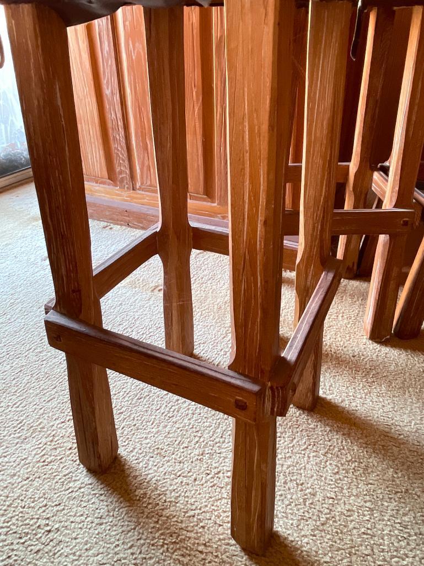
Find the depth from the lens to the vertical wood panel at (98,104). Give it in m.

Roughly 1.826 meters.

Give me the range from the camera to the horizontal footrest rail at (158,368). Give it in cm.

It's roughly 99.8 centimeters from the lens.

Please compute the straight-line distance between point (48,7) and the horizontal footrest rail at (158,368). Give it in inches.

Roughly 20.9 inches.

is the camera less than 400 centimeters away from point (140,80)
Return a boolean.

True

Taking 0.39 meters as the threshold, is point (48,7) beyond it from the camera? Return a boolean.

True

